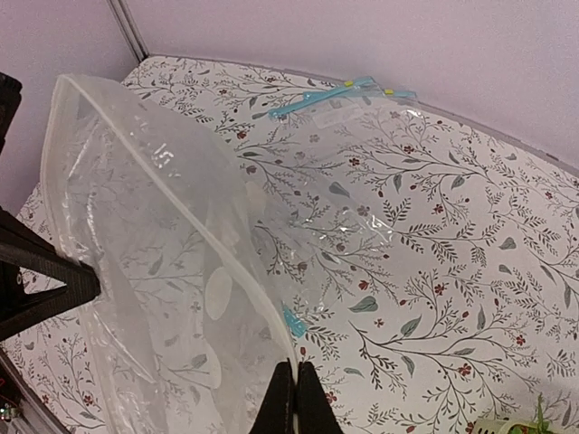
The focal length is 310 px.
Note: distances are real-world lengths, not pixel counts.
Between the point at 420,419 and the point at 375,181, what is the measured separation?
1.033 ft

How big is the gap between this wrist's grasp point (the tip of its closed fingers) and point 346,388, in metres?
0.258

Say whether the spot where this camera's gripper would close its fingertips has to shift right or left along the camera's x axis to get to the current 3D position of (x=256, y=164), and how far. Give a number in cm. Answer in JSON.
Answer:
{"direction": "left", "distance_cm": 5.2}

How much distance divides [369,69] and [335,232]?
0.317m

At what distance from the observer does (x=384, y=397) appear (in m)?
0.292

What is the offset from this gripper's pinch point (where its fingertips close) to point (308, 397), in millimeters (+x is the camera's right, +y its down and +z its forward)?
(3, -5, -23)

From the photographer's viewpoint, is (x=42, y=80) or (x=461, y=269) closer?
(x=461, y=269)

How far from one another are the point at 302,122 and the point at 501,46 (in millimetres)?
348

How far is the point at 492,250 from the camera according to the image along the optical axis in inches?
14.03

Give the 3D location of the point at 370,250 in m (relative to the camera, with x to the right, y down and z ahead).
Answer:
(0.099, 0.043, 0.376)

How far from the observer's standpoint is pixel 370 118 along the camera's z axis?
1.564 ft

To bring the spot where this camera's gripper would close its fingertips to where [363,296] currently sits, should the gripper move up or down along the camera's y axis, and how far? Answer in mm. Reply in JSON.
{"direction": "down", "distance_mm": 43}

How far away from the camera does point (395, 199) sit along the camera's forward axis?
15.95 inches

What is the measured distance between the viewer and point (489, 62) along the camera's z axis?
375 mm

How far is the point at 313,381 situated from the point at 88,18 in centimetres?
79.6

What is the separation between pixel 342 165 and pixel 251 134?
155mm

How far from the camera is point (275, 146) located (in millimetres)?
465

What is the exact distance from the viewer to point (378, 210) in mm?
400

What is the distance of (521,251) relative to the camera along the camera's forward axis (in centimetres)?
35.0

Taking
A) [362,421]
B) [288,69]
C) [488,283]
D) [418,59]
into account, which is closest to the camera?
[362,421]

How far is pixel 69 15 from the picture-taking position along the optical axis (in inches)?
17.60

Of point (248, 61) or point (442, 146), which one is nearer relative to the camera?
point (442, 146)

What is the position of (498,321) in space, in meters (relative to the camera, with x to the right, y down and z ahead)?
(0.261, 0.133, 0.313)

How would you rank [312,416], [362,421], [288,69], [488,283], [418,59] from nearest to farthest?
[312,416] → [362,421] → [488,283] → [418,59] → [288,69]

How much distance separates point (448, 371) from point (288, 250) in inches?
9.79

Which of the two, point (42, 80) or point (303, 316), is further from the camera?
point (42, 80)

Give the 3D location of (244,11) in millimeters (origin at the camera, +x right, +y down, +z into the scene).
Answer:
(-86, -383, 488)
